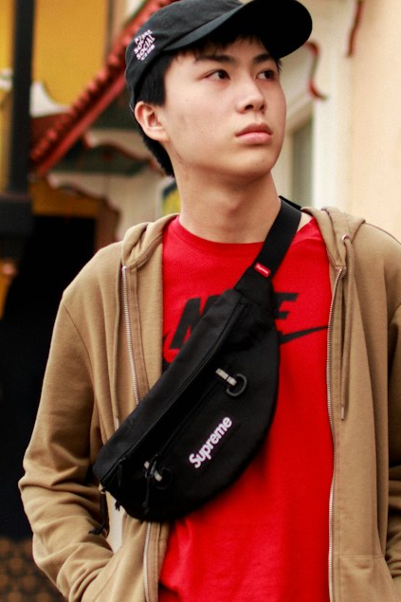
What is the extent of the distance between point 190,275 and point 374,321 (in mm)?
314

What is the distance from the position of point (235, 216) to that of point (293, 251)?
0.11 metres

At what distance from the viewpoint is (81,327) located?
9.26 ft

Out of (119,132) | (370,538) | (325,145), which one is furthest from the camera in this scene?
(119,132)

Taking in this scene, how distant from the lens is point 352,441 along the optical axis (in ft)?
8.39

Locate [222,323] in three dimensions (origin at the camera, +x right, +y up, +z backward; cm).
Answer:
(3, -3, -261)

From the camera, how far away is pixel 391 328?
2739 millimetres

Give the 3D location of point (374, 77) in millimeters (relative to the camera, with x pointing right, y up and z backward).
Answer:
(1173, 1505, -11429)

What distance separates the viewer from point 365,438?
101 inches

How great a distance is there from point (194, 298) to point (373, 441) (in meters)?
0.38

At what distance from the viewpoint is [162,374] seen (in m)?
2.66

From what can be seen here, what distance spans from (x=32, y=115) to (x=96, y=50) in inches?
65.4

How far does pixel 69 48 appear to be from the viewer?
19.5 meters

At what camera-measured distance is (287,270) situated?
270 cm

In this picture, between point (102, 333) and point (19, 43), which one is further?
point (19, 43)

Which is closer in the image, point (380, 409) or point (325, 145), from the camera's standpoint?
point (380, 409)

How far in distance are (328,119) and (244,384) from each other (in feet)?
31.8

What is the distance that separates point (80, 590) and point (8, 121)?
15.6 m

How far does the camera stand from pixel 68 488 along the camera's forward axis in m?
2.85

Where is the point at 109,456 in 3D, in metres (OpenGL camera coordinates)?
(-0.14, -0.24, -2.65)

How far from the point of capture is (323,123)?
40.1ft

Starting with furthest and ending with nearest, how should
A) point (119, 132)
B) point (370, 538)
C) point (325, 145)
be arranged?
point (119, 132) > point (325, 145) > point (370, 538)
